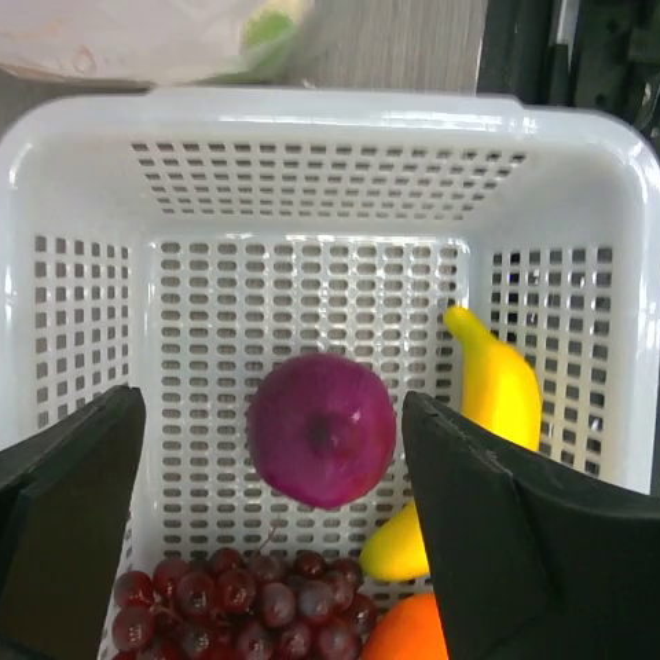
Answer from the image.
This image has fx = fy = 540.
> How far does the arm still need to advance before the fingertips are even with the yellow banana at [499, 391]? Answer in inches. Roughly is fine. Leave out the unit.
2
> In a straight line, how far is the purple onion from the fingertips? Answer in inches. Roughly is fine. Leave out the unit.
4
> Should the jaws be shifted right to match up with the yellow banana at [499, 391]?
yep
